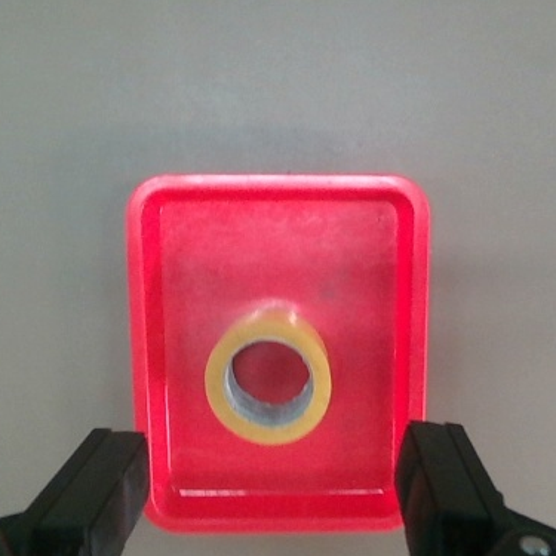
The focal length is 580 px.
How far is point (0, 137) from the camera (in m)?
0.52
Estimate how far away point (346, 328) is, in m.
0.54
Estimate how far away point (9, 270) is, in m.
0.53
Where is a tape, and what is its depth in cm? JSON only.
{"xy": [261, 423], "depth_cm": 51.3}
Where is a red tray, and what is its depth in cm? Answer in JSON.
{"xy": [320, 252], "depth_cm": 53.3}
